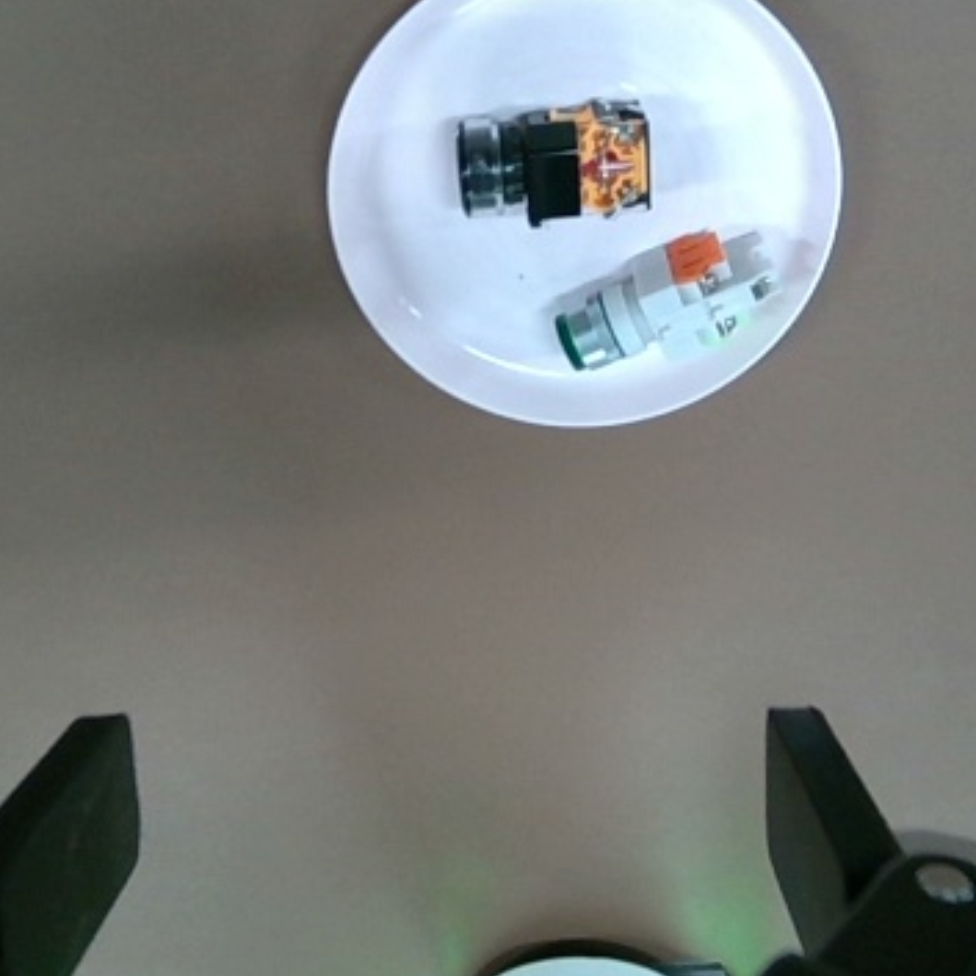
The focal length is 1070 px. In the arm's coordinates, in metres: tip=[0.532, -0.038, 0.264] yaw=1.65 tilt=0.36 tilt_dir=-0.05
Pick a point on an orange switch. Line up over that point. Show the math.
Orange switch: pixel (557, 164)
Where the gripper would land: (511, 205)
Offset right in the picture: about 0.016 m
Offset up in the picture: about 0.015 m
Picture right, in the arm's axes = (cos(yaw), sin(yaw)) = (cos(1.65), sin(1.65)) = (-0.079, 0.997)
Picture up, in the arm's axes = (-sin(yaw), cos(yaw)) = (-0.997, -0.079)
Move = offset right * picture right + offset up * picture up = 0.016 * (-0.079, 0.997) + 0.015 * (-0.997, -0.079) = (-0.016, 0.015) m
Target = tip + move = (0.532, -0.038) + (-0.016, 0.015) = (0.516, -0.023) m
Length of the move = sqrt((-0.016)^2 + 0.015^2) = 0.022 m
Lined up before moving (within 0.02 m)? 0.022 >= 0.02, so no
